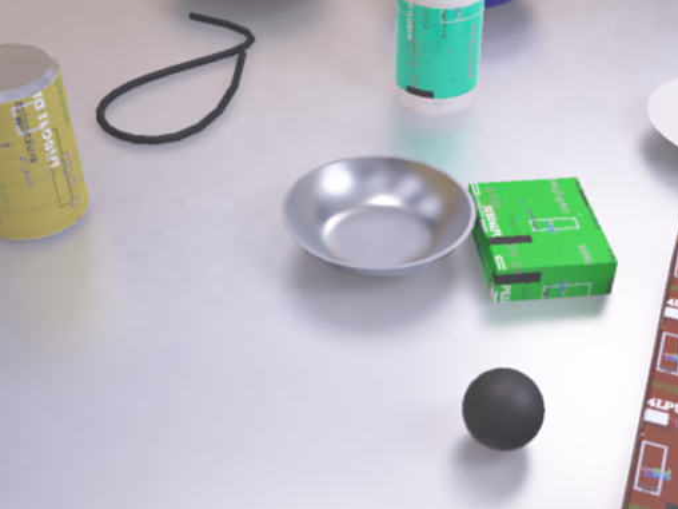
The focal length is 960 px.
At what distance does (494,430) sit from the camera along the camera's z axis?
0.473 metres

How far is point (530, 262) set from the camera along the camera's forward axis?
1.885ft

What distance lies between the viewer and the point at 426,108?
762 mm

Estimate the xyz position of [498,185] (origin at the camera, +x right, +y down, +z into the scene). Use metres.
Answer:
(0.106, -0.046, 0.639)

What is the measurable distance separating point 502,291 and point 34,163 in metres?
0.301

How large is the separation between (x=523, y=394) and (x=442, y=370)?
0.077m

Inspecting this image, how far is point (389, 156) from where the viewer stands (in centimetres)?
66.5

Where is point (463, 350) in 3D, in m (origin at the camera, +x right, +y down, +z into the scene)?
(0.072, 0.056, 0.556)

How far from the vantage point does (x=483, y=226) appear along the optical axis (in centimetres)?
60.4

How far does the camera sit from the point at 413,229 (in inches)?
25.23

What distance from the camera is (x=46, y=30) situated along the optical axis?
893mm

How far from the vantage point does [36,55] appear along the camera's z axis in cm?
61.3

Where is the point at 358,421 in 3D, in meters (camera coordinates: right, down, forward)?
(0.011, 0.089, 0.515)

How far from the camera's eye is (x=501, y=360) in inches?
21.61
